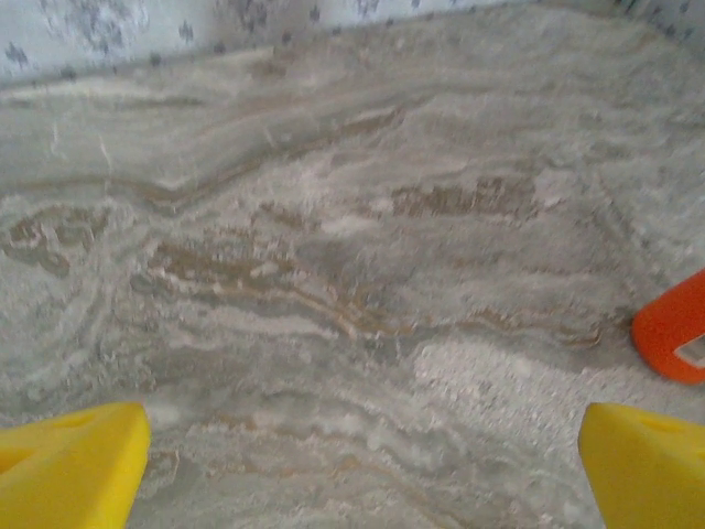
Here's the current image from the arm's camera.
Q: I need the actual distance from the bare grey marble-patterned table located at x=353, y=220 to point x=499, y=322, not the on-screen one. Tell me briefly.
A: It's about 11.2 centimetres.
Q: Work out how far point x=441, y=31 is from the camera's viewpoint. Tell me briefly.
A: It's roughly 44.1 centimetres from the lens.
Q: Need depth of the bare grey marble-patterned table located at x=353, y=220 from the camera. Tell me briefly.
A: The bare grey marble-patterned table located at x=353, y=220 sits about 28.5 centimetres away.
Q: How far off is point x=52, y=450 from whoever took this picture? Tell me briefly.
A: Around 6.9 centimetres.
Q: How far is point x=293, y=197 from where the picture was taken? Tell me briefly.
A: Roughly 28.6 centimetres.
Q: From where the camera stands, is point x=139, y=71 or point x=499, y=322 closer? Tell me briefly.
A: Looks like point x=499, y=322.
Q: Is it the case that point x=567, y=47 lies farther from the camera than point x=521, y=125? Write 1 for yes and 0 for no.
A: 1
